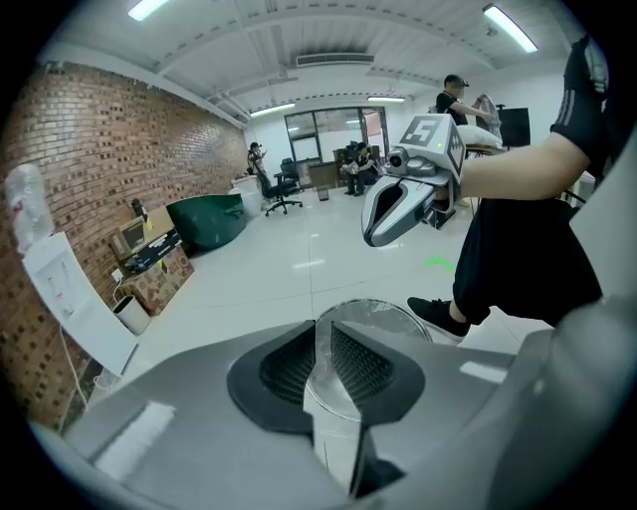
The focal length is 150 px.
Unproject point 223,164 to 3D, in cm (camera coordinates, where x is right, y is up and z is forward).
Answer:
(-201.5, 176.7, 252.5)

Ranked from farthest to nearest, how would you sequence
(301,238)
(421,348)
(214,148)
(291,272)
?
(214,148) > (301,238) > (291,272) > (421,348)

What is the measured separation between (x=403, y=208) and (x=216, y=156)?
3.469 meters

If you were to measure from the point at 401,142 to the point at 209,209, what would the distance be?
1.804 m

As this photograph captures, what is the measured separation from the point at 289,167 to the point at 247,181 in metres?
1.790

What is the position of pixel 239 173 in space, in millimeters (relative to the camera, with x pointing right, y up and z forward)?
(-2029, 1902, 3214)

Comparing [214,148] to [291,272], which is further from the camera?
[214,148]

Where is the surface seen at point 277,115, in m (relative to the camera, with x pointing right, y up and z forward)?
(-1.302, 3.990, 3.433)

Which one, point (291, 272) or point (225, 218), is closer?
point (291, 272)

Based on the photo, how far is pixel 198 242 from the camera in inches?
57.78

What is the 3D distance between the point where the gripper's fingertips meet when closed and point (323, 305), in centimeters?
63.5

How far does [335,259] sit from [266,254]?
622 mm

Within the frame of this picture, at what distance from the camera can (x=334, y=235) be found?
1356mm

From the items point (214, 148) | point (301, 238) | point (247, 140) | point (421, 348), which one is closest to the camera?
point (421, 348)

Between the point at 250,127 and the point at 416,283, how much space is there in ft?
17.773

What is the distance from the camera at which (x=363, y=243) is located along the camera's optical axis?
1.155m

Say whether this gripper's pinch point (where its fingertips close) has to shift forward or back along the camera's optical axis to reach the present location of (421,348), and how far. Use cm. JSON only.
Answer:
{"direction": "back", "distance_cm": 5.2}

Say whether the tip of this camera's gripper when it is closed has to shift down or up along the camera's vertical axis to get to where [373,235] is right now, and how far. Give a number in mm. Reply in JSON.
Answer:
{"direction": "up", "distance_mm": 72}

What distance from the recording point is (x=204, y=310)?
76.4cm

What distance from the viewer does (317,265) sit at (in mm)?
1005

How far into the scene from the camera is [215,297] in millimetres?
858

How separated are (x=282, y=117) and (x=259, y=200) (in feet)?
10.139

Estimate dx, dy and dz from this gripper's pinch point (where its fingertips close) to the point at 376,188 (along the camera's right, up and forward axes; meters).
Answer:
(0.077, 0.149, 0.104)

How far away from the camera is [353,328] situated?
0.097 m

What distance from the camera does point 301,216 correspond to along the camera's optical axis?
2.066m

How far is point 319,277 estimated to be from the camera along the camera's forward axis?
0.893 m

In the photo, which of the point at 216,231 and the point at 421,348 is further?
the point at 216,231
